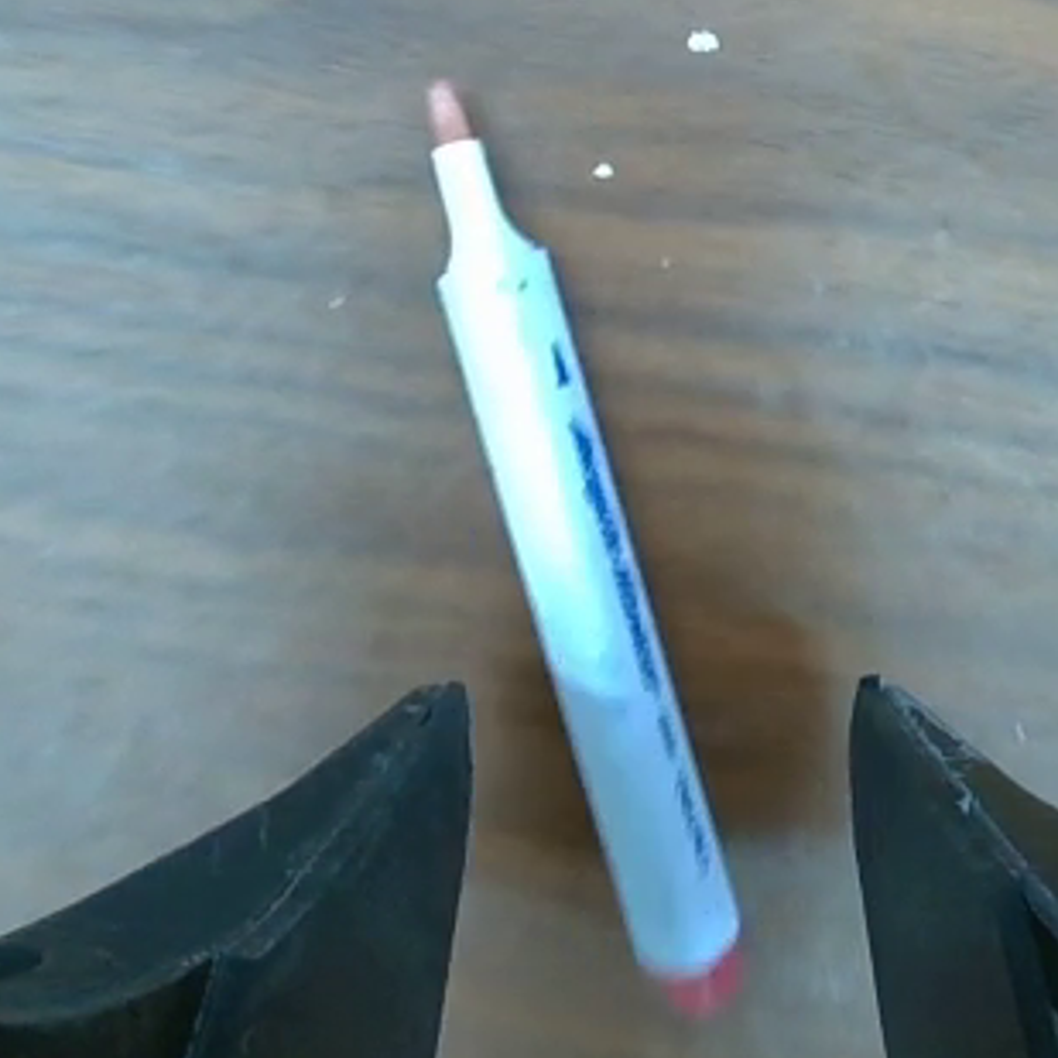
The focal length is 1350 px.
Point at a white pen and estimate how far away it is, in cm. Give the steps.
Pixel: (498, 303)
Edges: (438, 83), (708, 1013)
Size in pixels = sqrt((708 - 438)**2 + (1013 - 83)**2) = 968 px
True size ~ 11.8 cm
Depth = focal length * true size / size in pixels = 1350 * 11.8 / 968 = 16.5 cm
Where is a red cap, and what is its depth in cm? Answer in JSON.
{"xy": [703, 991], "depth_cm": 17.0}
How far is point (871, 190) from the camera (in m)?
0.156
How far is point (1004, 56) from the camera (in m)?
0.154
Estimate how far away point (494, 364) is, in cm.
15.2
